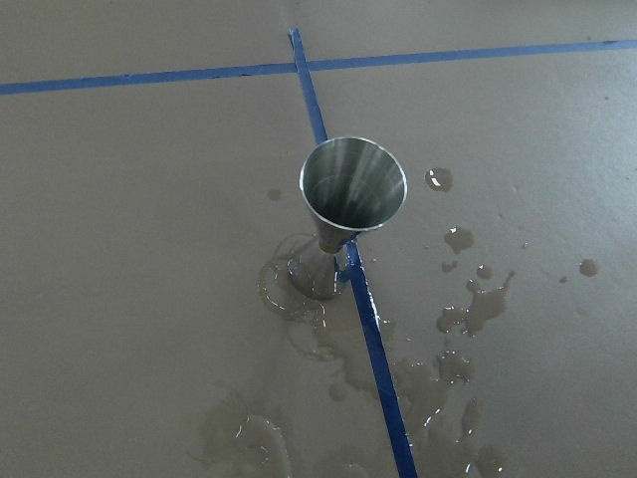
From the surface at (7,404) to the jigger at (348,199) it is 218 millimeters.
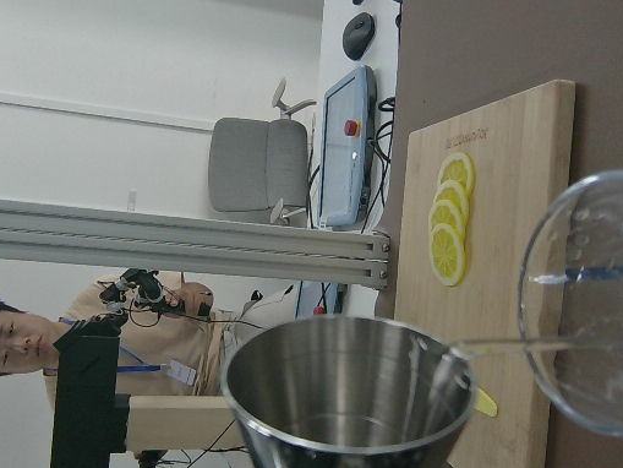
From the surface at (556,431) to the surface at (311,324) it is 281 millimeters.
